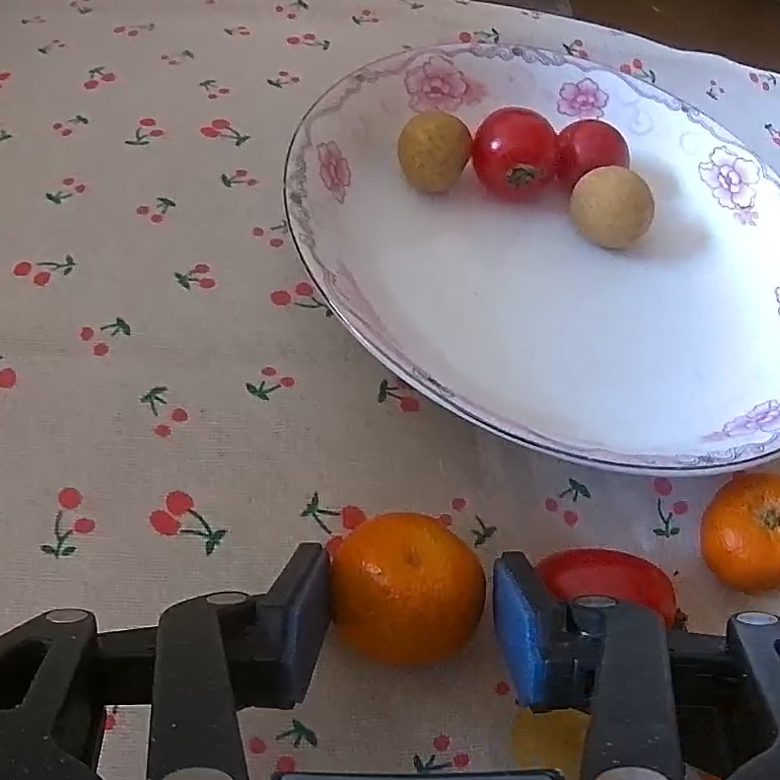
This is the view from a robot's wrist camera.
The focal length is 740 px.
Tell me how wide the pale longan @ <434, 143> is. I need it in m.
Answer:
0.024 metres, roughly.
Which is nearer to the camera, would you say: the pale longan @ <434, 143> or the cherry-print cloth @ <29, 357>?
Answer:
That would be the cherry-print cloth.
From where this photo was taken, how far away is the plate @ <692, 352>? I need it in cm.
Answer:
The plate @ <692, 352> sits about 22.7 centimetres away.
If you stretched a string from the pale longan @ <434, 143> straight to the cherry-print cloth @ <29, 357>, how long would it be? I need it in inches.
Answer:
Straight line: 5.5 inches.
